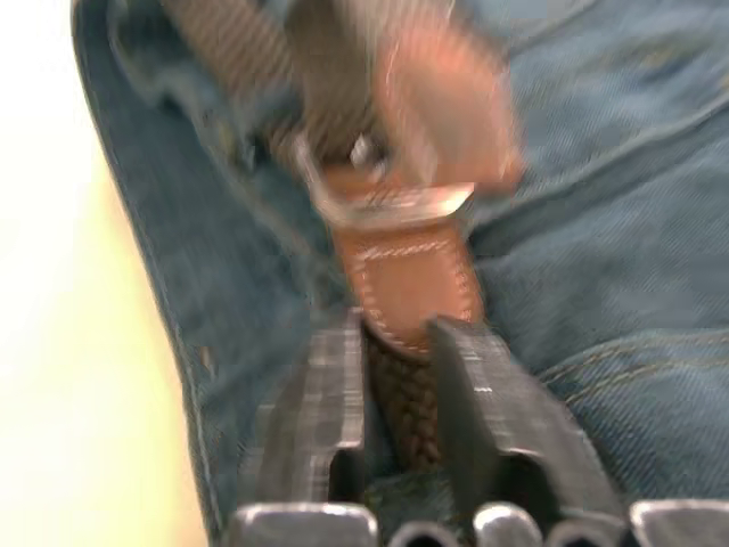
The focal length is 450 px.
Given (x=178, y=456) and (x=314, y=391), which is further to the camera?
(x=178, y=456)

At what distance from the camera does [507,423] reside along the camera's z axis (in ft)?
0.20

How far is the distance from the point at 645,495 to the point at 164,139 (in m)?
0.16

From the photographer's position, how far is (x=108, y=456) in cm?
10.9

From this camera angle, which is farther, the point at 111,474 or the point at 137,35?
the point at 137,35

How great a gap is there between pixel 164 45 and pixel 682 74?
17.7 cm

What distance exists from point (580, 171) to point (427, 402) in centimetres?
8.5

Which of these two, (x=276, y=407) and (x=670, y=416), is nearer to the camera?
(x=276, y=407)

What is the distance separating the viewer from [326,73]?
0.12m

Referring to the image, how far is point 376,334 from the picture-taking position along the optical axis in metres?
0.10

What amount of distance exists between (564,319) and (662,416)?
2.9cm

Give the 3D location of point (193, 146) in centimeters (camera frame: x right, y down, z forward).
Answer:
(-5.5, -4.1, 14.4)

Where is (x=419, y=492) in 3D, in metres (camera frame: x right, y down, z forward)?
(0.012, 0.047, 0.096)

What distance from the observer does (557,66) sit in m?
0.16

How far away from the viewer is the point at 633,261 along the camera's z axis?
11.9 centimetres

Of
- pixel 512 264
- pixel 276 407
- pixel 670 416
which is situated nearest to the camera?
pixel 276 407

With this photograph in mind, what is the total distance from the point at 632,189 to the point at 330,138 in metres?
0.09

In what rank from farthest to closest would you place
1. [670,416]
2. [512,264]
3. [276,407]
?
[512,264] → [670,416] → [276,407]

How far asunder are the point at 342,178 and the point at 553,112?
0.08 metres

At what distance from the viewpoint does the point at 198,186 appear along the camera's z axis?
137 millimetres

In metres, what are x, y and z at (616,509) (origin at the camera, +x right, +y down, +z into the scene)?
(0.032, 0.030, 0.056)

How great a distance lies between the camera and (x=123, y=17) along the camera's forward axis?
145mm

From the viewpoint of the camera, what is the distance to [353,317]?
95 mm
